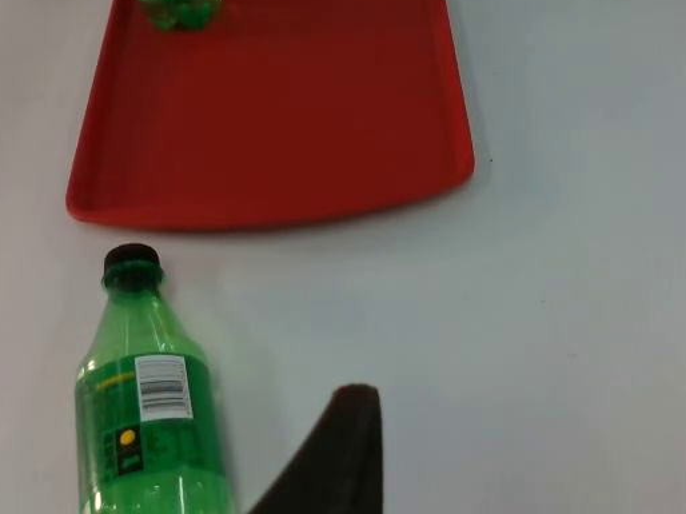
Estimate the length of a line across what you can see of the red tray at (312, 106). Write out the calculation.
Actual size ≈ 25.9 cm
Opposite edges: (95, 79), (449, 28)
Size in pixels = √((449 - 95)² + (79 - 28)²) = 358 px
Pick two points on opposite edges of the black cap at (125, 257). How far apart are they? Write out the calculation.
Actual size ≈ 2.7 cm
Opposite edges: (104, 261), (156, 253)
Size in pixels = √((156 - 104)² + (261 - 253)²) = 53 px
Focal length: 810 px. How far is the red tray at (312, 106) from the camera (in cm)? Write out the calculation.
Depth = focal length × actual size / size in pixels = 810 × 25.9 / 358 = 58.6 cm
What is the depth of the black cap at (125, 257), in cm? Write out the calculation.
Depth = focal length × actual size / size in pixels = 810 × 2.7 / 53 = 41.3 cm
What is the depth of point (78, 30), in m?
0.646
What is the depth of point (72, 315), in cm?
47.0
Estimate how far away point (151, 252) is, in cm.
45.2
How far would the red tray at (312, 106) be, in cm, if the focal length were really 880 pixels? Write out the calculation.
Depth = focal length × actual size / size in pixels = 880 × 25.9 / 358 = 63.7 cm
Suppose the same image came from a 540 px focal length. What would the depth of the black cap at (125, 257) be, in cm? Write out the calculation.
Depth = focal length × actual size / size in pixels = 540 × 2.7 / 53 = 27.5 cm
